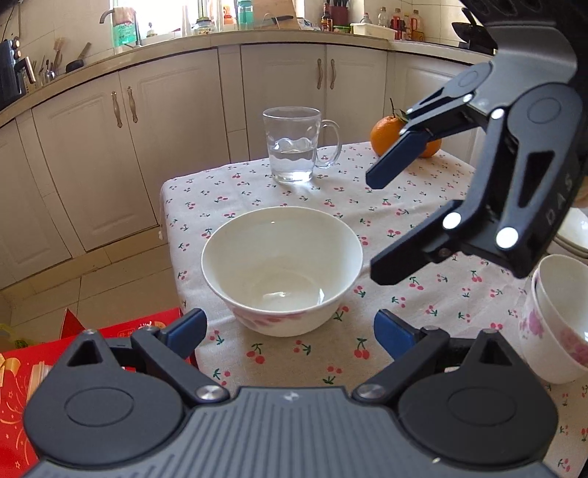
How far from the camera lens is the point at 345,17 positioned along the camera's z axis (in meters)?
1.186

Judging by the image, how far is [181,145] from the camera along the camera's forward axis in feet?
3.115

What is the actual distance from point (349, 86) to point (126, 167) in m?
1.036

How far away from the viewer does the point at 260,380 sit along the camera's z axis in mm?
165

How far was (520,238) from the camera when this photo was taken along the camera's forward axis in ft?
0.201

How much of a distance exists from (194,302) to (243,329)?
5.3 centimetres

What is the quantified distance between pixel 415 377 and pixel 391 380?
1.1cm

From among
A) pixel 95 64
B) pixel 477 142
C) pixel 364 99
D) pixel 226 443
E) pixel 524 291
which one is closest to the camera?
pixel 226 443

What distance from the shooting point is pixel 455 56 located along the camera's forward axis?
72.9 cm

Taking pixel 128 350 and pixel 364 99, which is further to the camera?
pixel 364 99

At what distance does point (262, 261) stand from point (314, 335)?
78mm

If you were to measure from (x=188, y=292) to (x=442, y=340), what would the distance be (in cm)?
20.4

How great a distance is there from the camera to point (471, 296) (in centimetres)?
21.2

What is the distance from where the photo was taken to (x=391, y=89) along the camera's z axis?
3.813ft

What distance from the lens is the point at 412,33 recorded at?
1.178 metres

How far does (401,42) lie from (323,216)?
125.1 cm

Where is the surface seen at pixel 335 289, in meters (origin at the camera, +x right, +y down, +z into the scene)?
(0.033, 0.032, 0.203)

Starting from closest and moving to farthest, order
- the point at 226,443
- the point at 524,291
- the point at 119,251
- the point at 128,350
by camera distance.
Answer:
1. the point at 226,443
2. the point at 128,350
3. the point at 524,291
4. the point at 119,251

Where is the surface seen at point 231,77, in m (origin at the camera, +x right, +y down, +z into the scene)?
(-0.226, -0.643, 0.877)

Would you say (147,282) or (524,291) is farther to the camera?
(147,282)

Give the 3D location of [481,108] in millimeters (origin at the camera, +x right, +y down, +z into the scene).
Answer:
(103, -75, 108)

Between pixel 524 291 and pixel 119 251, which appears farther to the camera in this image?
pixel 119 251

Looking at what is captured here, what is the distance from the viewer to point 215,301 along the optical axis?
0.219m
